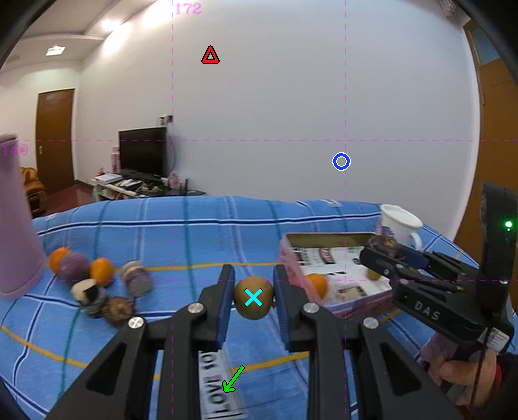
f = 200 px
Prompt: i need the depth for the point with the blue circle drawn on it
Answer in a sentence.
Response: The camera is separated from the point with the blue circle drawn on it by 112.7 centimetres.

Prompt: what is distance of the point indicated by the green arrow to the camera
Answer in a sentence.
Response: The depth at the point indicated by the green arrow is 12.0 centimetres.

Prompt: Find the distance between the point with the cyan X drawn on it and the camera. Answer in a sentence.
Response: The distance between the lens and the point with the cyan X drawn on it is 10.3 centimetres.

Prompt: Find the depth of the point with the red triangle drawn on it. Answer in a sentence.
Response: The distance from the camera to the point with the red triangle drawn on it comes out to 115.3 centimetres.

